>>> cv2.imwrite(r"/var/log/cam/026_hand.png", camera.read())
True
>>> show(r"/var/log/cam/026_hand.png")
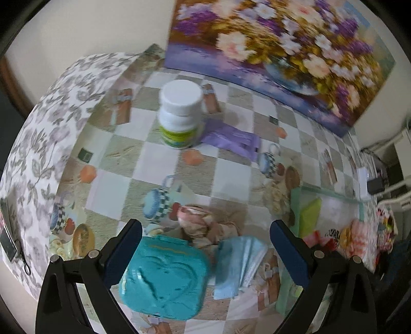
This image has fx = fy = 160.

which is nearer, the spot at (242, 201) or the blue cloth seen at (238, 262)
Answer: blue cloth seen at (238, 262)
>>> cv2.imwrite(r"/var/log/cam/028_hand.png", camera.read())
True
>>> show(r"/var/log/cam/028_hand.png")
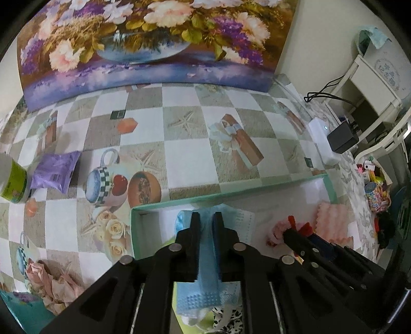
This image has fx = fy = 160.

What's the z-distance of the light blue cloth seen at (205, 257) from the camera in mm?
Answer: 103
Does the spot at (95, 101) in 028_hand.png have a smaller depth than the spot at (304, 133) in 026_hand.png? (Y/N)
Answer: Y.
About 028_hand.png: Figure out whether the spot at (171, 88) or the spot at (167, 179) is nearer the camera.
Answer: spot at (167, 179)
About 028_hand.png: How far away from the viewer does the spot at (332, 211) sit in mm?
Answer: 178
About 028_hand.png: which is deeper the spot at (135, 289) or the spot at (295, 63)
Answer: spot at (295, 63)
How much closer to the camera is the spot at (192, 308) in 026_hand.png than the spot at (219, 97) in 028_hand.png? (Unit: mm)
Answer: 158
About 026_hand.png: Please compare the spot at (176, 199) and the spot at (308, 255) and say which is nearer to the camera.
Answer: spot at (308, 255)
